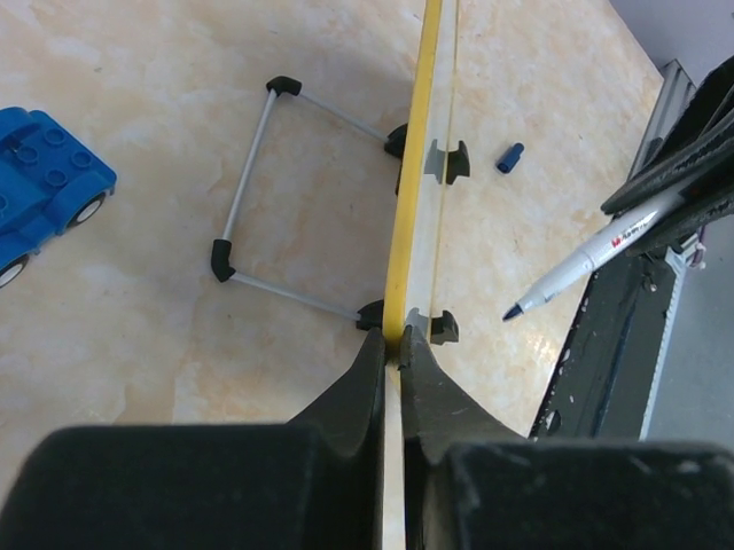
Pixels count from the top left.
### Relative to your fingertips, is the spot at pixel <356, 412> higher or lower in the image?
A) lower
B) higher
A

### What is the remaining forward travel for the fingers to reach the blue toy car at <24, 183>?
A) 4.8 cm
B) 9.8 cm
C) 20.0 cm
B

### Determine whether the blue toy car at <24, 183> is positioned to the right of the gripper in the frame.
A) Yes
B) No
B

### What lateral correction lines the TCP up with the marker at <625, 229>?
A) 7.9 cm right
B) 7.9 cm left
A

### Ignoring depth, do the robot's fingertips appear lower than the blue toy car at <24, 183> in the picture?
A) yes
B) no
A

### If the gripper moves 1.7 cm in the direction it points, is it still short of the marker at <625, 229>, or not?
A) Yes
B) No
A

